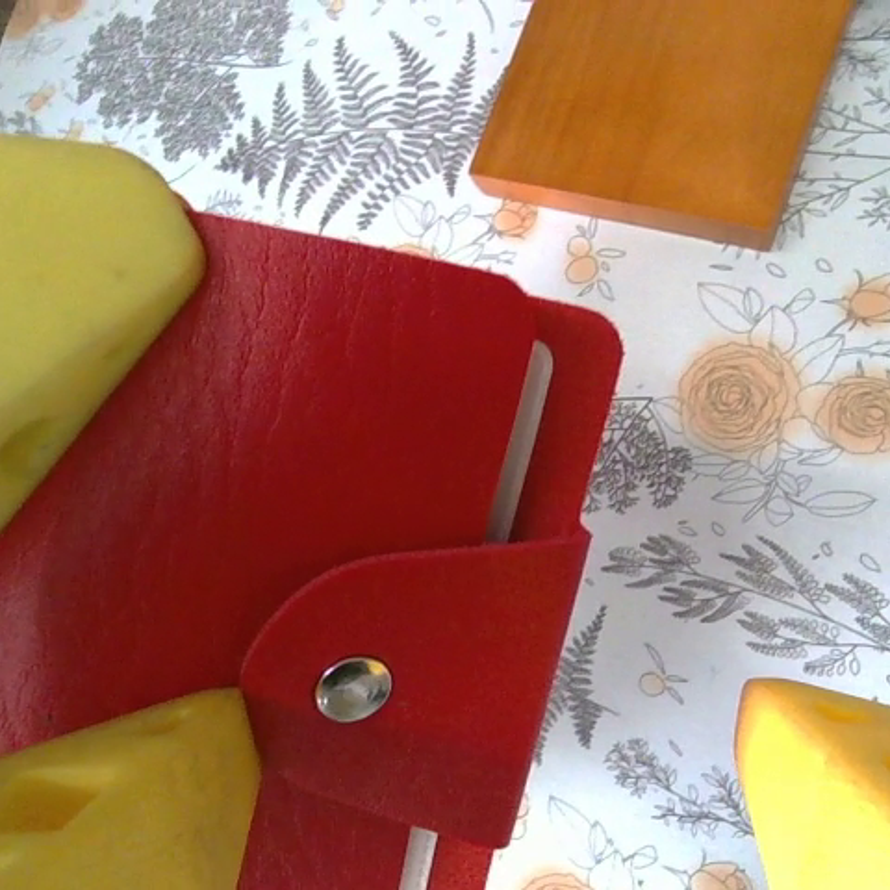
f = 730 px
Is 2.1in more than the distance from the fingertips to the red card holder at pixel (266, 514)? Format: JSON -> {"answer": true}
